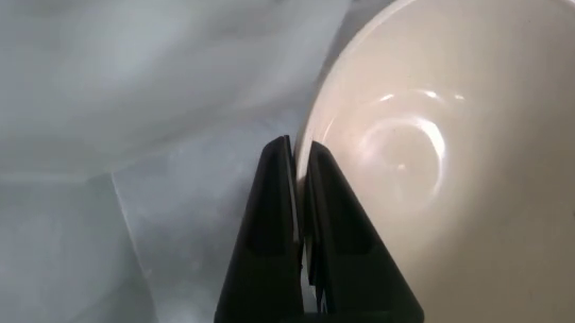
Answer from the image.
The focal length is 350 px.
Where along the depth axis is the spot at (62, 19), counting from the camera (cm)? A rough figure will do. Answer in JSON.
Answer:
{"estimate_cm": 17}
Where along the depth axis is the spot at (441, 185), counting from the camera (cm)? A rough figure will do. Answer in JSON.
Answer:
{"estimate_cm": 16}
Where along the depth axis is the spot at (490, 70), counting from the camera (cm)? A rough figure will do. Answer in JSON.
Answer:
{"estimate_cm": 14}
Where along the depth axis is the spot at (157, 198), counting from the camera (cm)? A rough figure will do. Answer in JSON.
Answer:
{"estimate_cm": 72}
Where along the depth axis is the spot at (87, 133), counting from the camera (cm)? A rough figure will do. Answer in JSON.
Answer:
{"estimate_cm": 36}
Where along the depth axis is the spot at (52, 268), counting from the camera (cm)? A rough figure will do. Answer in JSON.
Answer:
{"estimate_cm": 46}
